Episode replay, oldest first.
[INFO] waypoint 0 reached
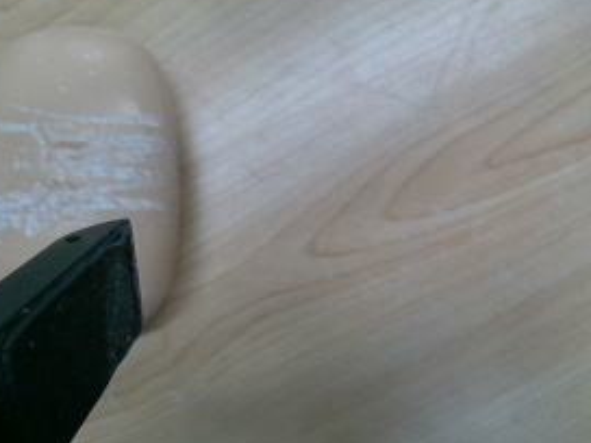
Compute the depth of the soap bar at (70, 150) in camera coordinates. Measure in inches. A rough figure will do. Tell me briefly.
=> Close to 5 inches.
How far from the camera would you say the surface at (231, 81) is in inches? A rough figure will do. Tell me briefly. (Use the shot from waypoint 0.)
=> Maybe 6 inches.
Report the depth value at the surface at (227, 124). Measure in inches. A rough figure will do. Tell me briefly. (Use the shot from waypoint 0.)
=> Roughly 6 inches.
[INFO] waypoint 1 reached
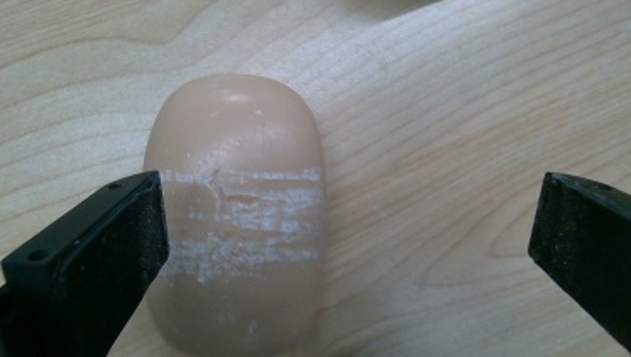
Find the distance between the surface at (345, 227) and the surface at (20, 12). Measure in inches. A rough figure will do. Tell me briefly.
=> It comes to 5 inches.
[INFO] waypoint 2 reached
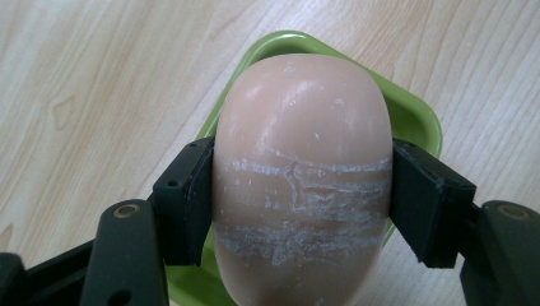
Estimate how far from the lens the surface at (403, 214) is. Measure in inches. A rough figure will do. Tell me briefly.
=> Maybe 3 inches.
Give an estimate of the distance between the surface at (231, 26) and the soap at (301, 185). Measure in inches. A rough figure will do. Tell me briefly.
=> I'd say 5 inches.
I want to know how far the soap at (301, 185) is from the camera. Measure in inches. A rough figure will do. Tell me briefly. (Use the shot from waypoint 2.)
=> Somewhere near 3 inches.
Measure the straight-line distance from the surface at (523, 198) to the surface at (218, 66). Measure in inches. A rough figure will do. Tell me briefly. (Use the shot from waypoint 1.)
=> Looks like 5 inches.
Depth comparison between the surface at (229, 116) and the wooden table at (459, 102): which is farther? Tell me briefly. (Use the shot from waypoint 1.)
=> It's the wooden table at (459, 102).
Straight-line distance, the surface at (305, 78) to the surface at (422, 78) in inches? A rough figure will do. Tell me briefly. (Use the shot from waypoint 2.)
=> Roughly 4 inches in a straight line.
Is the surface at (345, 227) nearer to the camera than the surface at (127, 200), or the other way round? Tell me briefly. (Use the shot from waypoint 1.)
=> That's the surface at (127, 200).
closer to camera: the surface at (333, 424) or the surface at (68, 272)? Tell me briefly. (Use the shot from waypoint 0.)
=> The closer one is the surface at (68, 272).
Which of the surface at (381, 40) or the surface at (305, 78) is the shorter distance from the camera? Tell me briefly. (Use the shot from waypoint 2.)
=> Going with the surface at (305, 78).
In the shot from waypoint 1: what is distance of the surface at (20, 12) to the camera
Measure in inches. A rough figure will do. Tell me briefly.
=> The depth is 5 inches.
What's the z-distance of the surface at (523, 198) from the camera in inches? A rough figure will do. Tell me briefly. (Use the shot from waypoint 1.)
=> About 6 inches from the camera.
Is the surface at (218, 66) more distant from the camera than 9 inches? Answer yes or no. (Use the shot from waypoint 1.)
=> No
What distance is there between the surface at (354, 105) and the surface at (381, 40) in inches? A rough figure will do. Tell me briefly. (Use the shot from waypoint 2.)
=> Best guess: 4 inches.
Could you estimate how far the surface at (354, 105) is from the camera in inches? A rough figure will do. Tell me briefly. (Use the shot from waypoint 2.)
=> 3 inches or so.
